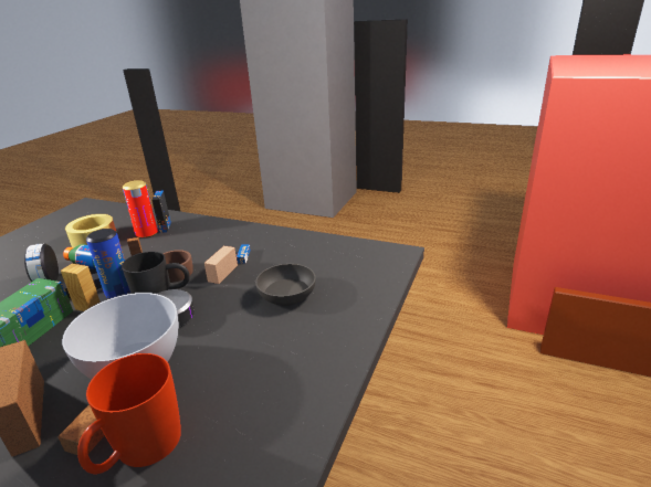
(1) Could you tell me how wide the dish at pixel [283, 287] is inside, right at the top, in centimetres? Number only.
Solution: 10.8
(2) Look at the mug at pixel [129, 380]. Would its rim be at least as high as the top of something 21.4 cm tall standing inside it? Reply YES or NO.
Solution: NO
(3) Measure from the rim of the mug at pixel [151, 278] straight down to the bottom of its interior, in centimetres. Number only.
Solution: 7.6
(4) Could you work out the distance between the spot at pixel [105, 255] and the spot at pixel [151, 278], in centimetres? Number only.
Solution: 9.7
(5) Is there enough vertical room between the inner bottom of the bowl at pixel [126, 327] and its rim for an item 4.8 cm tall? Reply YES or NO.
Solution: YES
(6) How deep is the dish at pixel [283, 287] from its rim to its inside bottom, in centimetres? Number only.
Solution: 2.8
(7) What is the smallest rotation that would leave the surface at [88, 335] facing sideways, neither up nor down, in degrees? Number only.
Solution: 17
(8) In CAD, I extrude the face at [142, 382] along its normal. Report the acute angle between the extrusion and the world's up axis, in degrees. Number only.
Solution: 86
